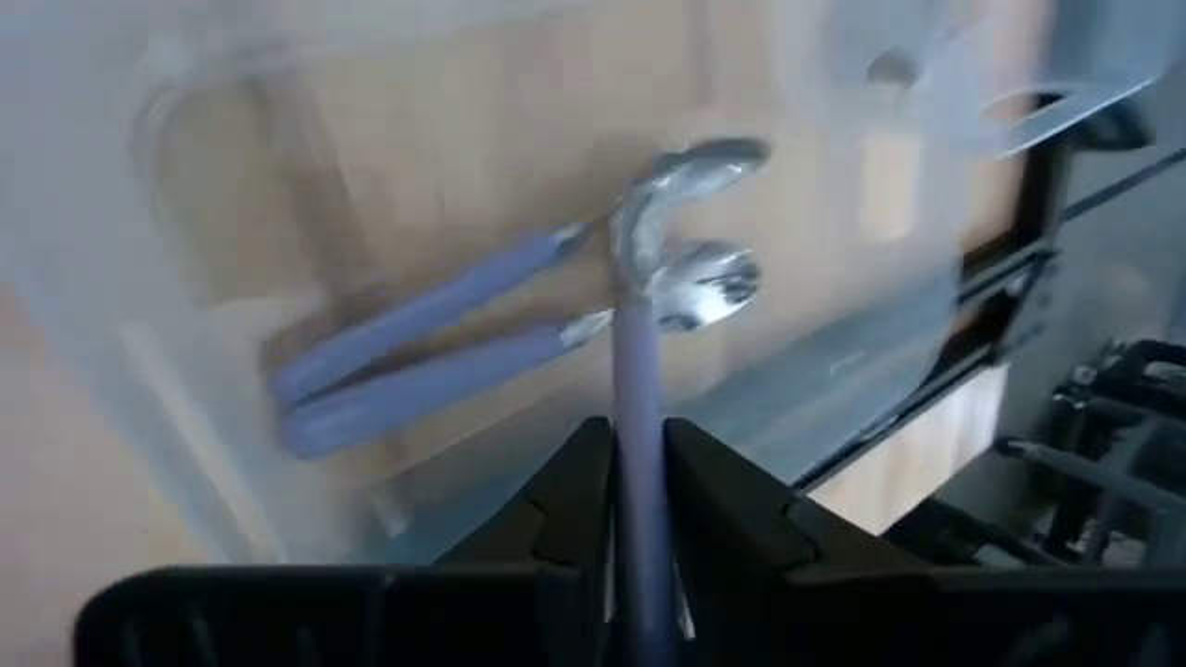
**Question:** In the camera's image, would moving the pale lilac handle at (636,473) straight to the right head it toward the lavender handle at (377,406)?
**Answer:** no

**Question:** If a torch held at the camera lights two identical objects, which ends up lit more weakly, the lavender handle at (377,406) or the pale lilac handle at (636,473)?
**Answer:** the lavender handle

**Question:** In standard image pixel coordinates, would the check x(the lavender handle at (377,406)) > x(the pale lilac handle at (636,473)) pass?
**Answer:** no

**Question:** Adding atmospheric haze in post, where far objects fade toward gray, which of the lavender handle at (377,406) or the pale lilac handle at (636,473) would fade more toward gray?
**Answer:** the lavender handle

